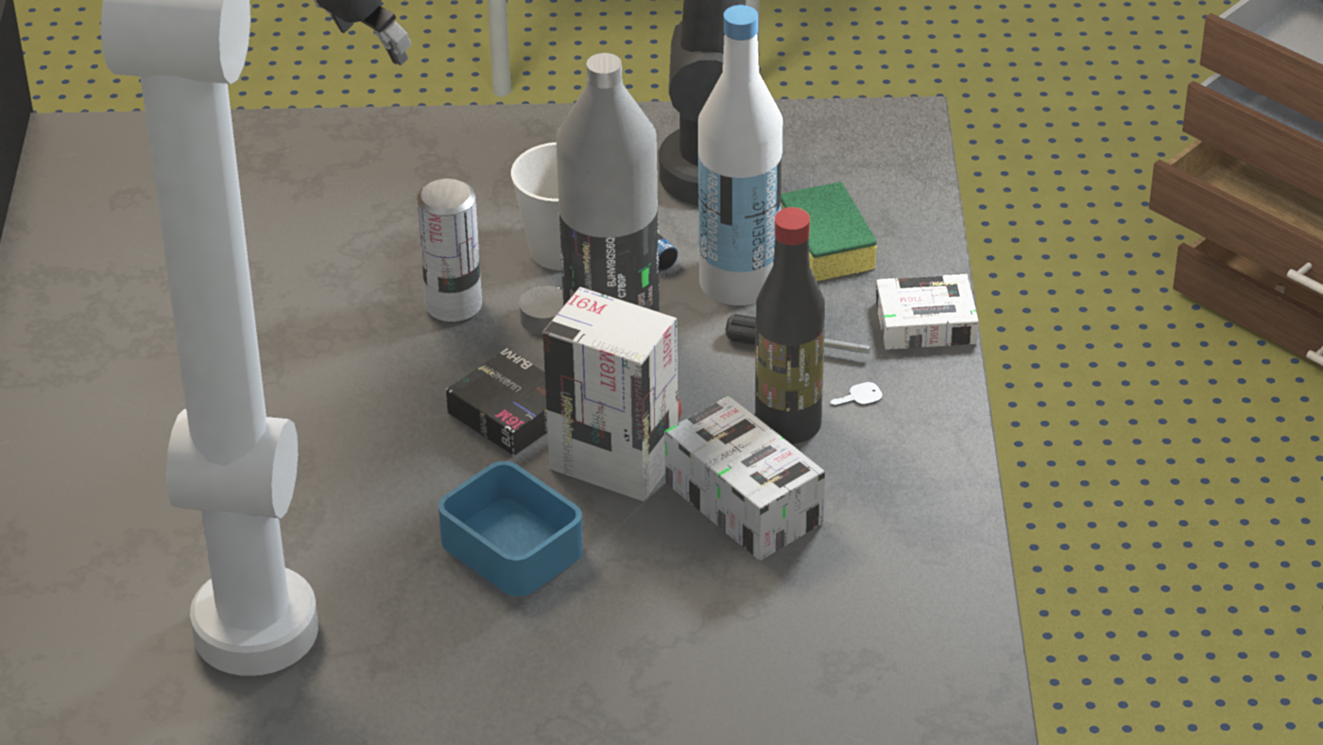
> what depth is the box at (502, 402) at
About 9.0 ft
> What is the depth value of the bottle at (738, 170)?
About 9.2 ft
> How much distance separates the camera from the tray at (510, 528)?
About 8.8 ft
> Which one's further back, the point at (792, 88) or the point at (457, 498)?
The point at (792, 88)
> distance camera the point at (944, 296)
About 9.4 ft
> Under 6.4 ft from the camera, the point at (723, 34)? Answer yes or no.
No
